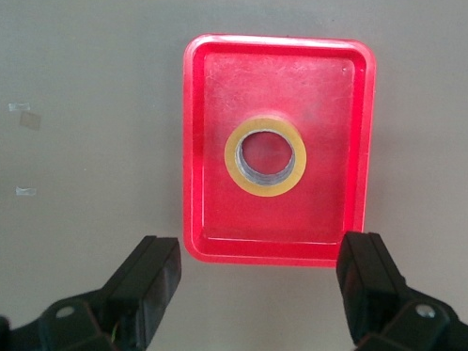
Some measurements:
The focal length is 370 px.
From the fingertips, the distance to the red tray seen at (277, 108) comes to 39 cm.
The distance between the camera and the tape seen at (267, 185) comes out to 51 cm.
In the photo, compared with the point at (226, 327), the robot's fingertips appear higher.
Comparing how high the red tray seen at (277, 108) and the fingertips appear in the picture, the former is higher.
